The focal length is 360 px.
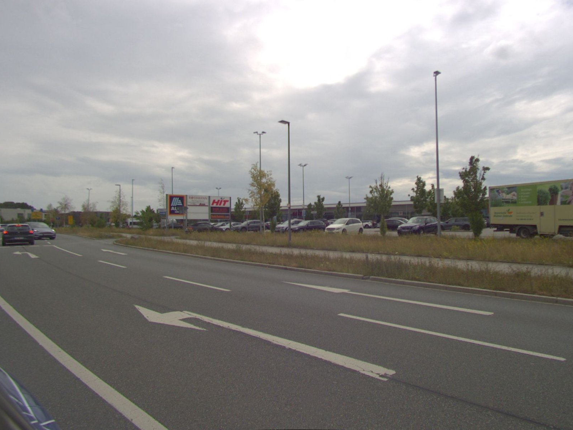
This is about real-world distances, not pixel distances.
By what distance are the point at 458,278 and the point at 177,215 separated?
3703 centimetres

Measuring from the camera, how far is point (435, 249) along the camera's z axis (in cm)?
1500

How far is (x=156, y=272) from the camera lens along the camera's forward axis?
1098 centimetres

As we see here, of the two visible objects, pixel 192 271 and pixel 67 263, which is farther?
pixel 67 263

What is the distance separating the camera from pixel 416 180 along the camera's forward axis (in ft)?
128

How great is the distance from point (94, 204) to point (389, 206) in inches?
2768

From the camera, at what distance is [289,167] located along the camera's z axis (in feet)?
68.1

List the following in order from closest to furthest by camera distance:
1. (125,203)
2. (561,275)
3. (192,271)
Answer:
1. (561,275)
2. (192,271)
3. (125,203)

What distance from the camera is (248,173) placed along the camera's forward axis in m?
25.5

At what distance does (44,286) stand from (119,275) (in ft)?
6.37

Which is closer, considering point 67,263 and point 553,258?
point 553,258

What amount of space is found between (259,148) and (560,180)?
2611 cm

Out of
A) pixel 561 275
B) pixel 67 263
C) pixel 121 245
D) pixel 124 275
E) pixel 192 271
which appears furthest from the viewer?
pixel 121 245

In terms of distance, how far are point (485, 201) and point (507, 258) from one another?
8524mm

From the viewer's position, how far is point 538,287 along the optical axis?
293 inches

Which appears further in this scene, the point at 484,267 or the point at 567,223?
the point at 567,223

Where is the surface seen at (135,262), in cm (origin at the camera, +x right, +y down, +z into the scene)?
(-579, 177, 1399)

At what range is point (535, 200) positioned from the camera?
21.0 meters

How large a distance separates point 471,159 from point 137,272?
60.2 ft

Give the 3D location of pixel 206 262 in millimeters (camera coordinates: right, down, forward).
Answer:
(-3149, 1839, 14277)

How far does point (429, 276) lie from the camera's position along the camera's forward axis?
9372mm

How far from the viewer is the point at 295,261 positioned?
1274cm

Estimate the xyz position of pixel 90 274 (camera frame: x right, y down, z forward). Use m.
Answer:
(-5.59, 1.65, 10.46)
